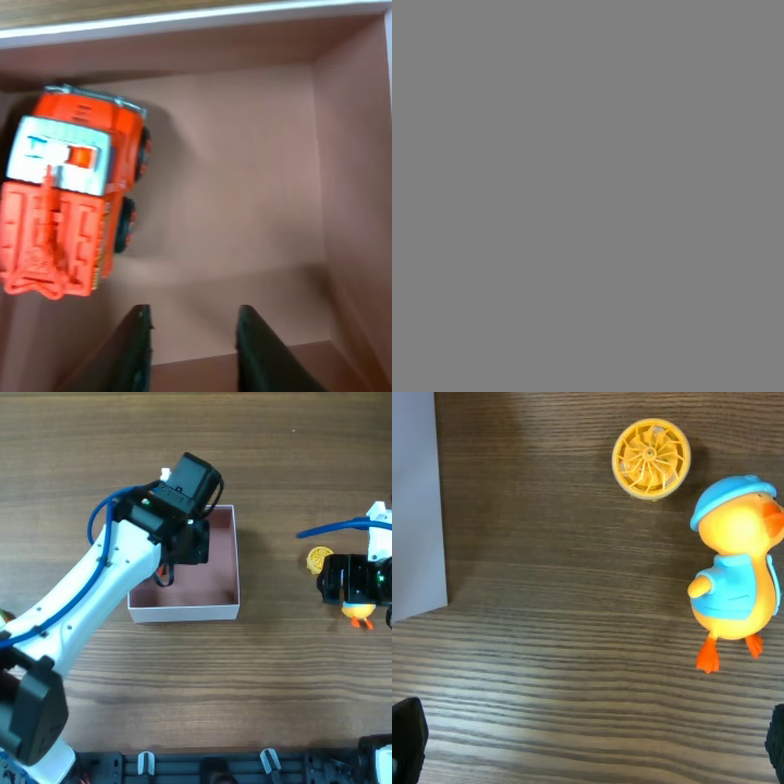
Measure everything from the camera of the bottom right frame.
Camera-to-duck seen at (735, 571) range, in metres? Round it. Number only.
0.21
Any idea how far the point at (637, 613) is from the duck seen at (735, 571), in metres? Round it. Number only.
0.09
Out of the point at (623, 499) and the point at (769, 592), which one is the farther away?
point at (623, 499)
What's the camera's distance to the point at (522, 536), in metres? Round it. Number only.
0.28
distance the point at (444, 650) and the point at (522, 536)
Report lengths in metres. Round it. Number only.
0.12
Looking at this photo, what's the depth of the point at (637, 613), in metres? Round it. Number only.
0.27
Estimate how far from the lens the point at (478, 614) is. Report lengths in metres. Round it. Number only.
0.30
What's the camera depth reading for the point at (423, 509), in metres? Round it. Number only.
0.27
